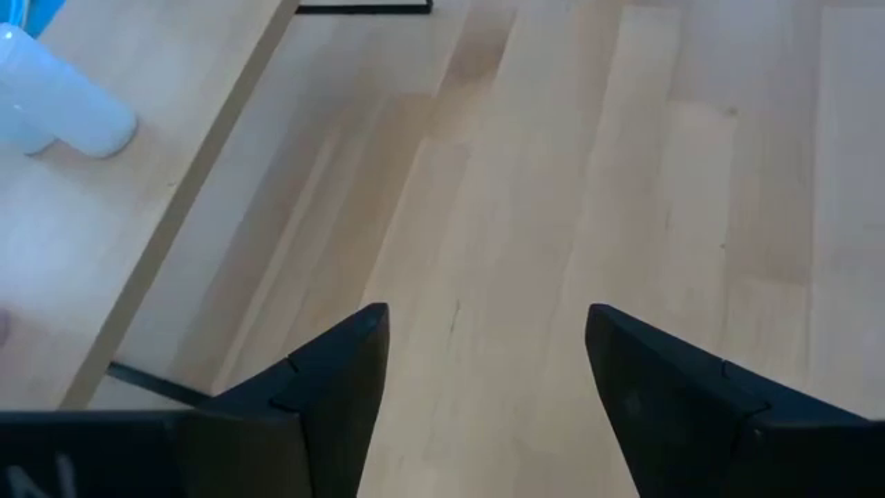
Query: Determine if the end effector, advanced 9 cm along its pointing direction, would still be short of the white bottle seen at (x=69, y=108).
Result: yes
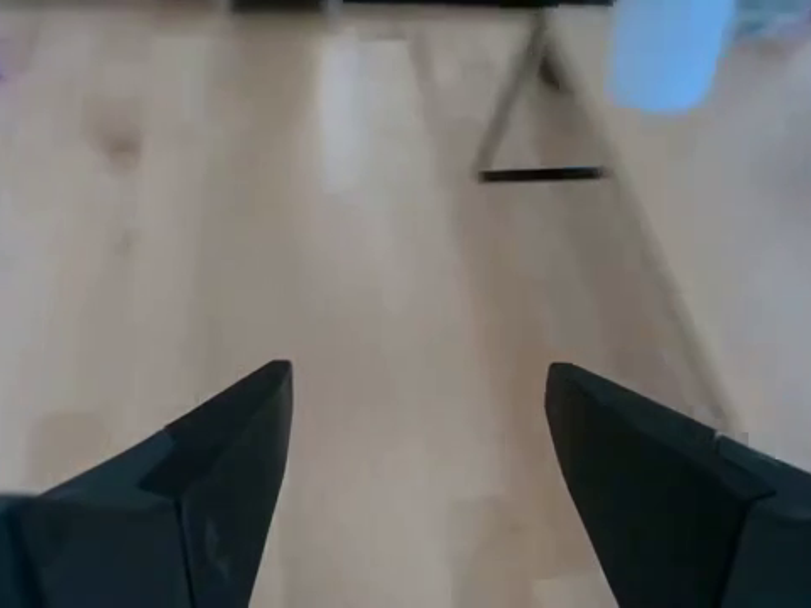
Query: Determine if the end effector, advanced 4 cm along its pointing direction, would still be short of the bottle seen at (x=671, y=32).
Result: yes
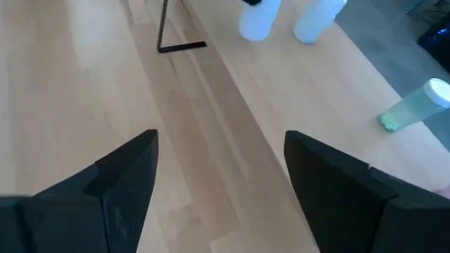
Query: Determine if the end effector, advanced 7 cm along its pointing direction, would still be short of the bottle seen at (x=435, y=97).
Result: yes
